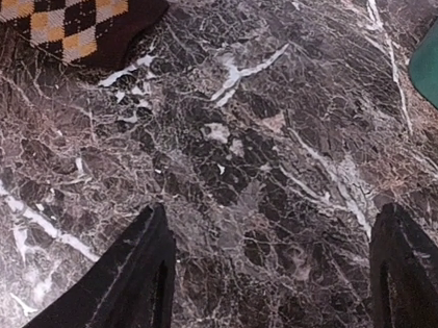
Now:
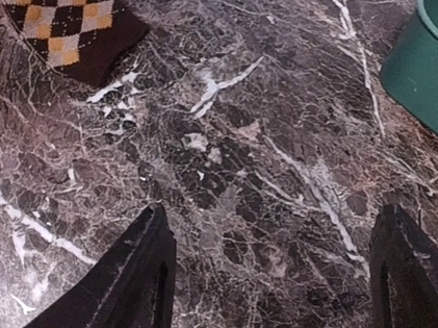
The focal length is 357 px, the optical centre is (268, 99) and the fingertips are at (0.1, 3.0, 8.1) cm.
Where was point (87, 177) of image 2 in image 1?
[97, 168]
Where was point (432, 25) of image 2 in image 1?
out of view
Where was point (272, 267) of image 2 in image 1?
[295, 269]
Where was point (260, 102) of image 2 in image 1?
[285, 92]
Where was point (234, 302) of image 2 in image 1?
[254, 307]
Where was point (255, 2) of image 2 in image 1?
out of view
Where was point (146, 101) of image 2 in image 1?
[163, 87]
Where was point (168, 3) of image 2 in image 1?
out of view
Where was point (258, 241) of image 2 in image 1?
[281, 241]
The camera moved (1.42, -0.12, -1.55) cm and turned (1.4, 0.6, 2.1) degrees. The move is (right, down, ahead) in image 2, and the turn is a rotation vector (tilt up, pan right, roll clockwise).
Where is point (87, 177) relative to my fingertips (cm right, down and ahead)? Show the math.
Match in image 1: (97, 168)
Lens distortion: too large to triangulate
Depth by eye ≈ 19.4 cm
Right of the camera ≈ -11.0 cm
Down from the camera ≈ 4.8 cm
Offset = (right, down, depth) − fingertips = (-11.0, 4.8, 19.4) − (0.1, 3.0, 8.1) = (-11.1, 1.8, 11.3) cm
Is that point where the fingertips would close? no
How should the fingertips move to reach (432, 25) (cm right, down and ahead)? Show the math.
Match in image 1: out of view, so can't triangulate
Depth by eye ≈ 19.6 cm
Right of the camera ≈ 9.8 cm
Down from the camera ≈ -4.4 cm
Offset = (right, down, depth) − fingertips = (9.8, -4.4, 19.6) − (0.1, 3.0, 8.1) = (9.7, -7.4, 11.5) cm
Is that point where the fingertips would close? no
